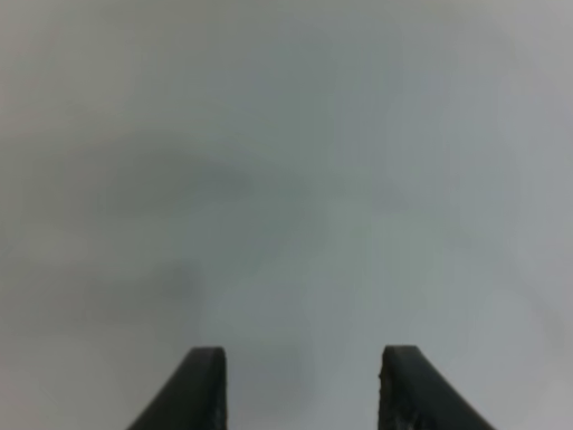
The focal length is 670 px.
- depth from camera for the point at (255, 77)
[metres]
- 0.259 m
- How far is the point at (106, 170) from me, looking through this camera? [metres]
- 0.247 m
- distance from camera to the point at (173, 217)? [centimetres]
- 24.4 cm
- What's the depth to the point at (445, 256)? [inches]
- 9.6 in
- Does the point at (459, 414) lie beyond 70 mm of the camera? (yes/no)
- yes
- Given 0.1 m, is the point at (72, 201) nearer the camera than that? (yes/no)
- no
